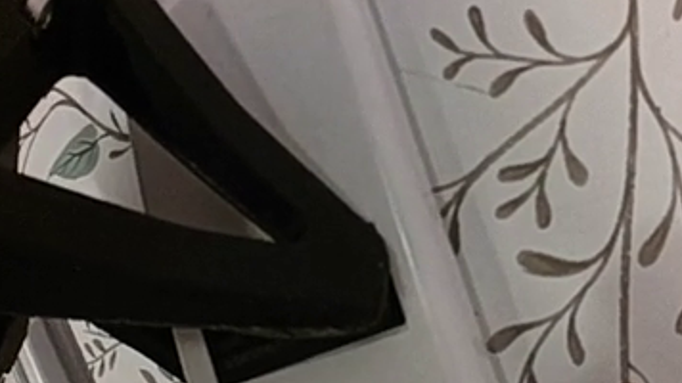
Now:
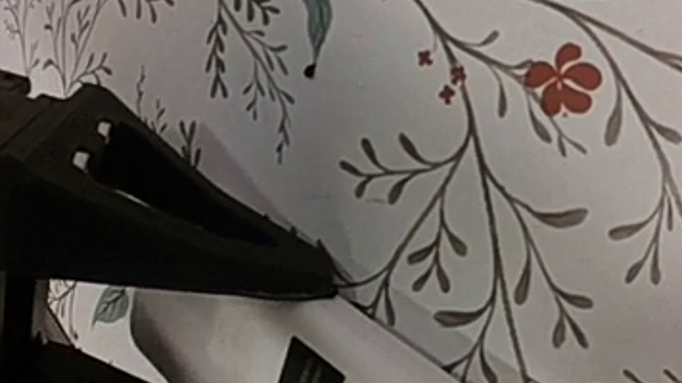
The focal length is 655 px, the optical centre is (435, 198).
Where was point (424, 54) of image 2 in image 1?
out of view
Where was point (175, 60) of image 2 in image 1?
out of view
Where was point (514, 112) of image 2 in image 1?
out of view
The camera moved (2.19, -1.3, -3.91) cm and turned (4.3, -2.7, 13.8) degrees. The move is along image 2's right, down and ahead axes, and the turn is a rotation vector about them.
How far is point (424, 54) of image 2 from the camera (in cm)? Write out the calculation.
In image 1: out of view, so can't triangulate
Estimated depth ≈ 14.7 cm
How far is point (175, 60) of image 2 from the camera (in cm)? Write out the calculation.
In image 1: out of view, so can't triangulate
Estimated depth ≈ 19.7 cm
